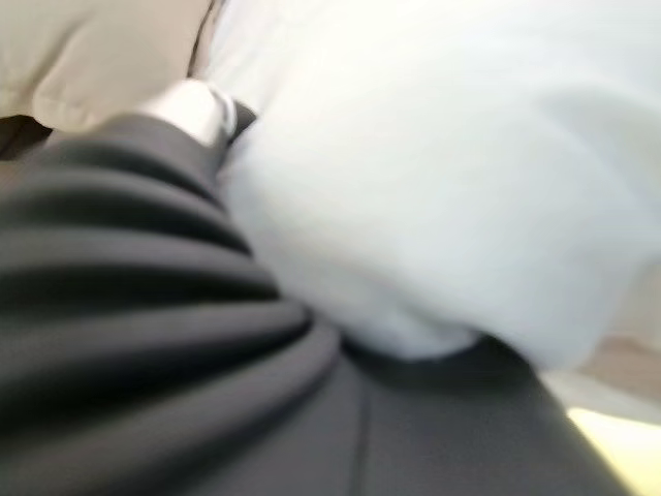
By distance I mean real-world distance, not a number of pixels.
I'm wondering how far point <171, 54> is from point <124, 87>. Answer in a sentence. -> Measured in 3D, the distance from point <124, 87> to point <171, 54> is 2.4 inches.
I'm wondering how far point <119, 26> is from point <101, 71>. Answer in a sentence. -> Measured in 3D, the distance from point <101, 71> to point <119, 26> is 1.9 inches.
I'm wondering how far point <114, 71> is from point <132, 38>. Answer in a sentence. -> Measured in 3D, the distance from point <132, 38> to point <114, 71> is 1.6 inches.
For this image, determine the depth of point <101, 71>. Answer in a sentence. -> The z-distance from the camera to point <101, 71> is 13.6 inches.
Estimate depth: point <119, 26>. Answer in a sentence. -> The camera's distance to point <119, 26> comes out to 13.5 inches.
